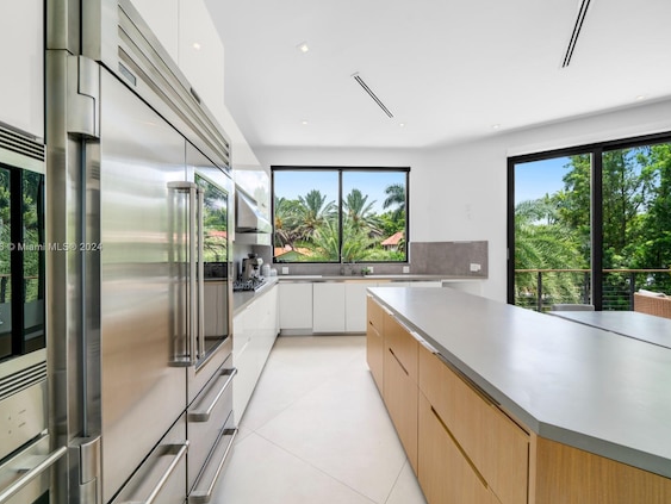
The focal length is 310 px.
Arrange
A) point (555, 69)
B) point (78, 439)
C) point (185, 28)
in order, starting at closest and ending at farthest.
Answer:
point (78, 439), point (185, 28), point (555, 69)

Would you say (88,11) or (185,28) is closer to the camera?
(88,11)

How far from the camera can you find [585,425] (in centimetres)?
71

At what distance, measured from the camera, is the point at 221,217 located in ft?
5.08

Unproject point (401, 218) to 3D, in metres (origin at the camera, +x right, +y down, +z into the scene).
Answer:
(1.08, -0.56, 5.21)

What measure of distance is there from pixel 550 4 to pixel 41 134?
9.16 ft

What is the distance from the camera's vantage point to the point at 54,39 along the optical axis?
63 centimetres

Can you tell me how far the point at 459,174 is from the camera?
4820 mm

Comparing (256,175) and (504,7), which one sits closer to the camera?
(504,7)

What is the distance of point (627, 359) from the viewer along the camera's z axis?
3.75ft

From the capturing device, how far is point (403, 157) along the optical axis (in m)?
5.07

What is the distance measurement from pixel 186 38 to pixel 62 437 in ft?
4.50

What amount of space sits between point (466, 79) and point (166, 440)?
11.3 ft

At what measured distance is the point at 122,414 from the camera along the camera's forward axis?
781mm

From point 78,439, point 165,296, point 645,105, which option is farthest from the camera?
point 645,105

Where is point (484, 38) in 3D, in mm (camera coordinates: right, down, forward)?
(1117, -1604, 2348)

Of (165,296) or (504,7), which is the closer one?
(165,296)

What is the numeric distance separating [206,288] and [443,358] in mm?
1038

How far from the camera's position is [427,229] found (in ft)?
16.7

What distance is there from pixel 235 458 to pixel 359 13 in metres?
2.93

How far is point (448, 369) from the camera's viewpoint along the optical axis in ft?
4.09

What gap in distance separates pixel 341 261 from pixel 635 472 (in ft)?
14.8

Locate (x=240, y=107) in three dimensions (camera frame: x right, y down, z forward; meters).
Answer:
(-1.07, -1.62, 3.47)
